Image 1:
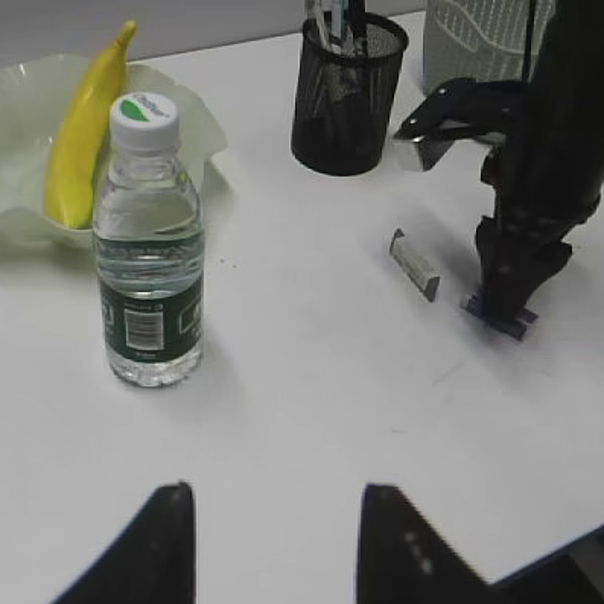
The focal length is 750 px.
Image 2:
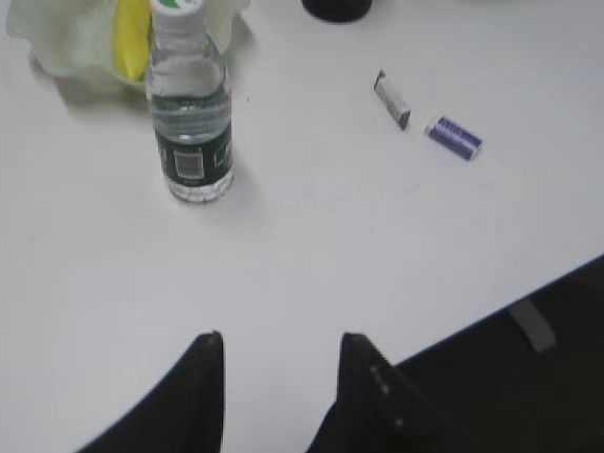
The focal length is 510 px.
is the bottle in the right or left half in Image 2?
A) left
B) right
A) left

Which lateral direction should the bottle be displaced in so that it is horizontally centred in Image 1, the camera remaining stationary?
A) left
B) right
B) right

